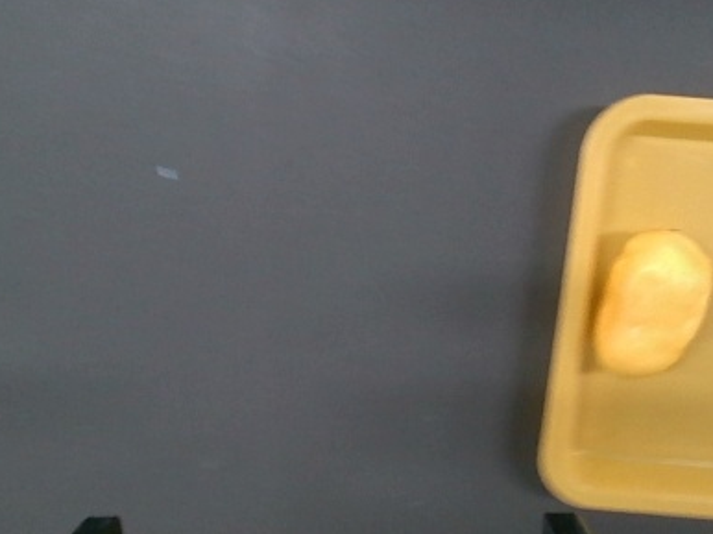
the yellow-tan potato seen at column 652, row 311, width
In inches, please.
2.3 in
What's the camera's distance to the yellow-tan potato seen at column 652, row 311 in inches?
16.2 in
I'm curious how long the yellow-tan potato seen at column 652, row 311 is. In inches, please.
3.4 in
